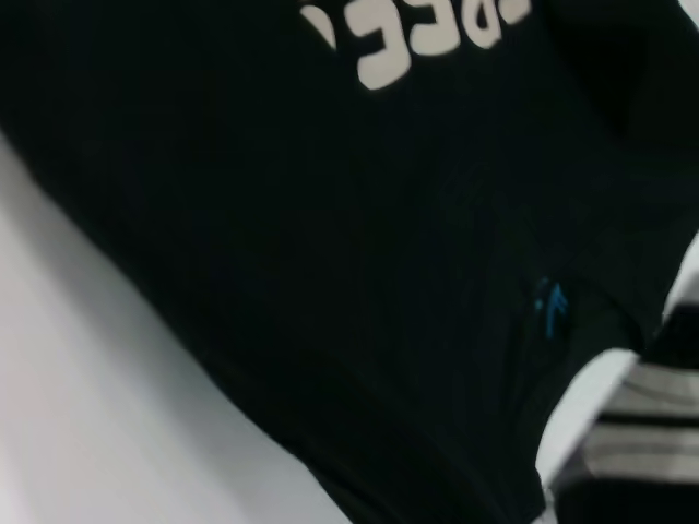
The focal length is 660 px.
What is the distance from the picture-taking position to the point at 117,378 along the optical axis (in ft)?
0.579

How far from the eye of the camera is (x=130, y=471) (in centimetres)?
17.6

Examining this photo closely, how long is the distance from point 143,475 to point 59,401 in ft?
0.101

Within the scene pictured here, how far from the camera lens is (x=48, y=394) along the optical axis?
165 mm

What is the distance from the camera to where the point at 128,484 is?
175mm

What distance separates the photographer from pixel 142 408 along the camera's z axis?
180mm

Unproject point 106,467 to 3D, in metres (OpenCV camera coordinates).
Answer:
(-0.060, 0.052, 0.172)

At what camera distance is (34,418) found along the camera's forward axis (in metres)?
0.162

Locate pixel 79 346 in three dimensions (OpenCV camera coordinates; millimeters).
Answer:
(-67, 21, 171)

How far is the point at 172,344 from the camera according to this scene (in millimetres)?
188

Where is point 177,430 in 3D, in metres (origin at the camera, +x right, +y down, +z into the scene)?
(-0.046, 0.046, 0.186)

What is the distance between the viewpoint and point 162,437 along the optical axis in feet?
0.601

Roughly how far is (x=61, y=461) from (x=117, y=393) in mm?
21

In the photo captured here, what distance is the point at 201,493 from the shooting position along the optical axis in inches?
7.44
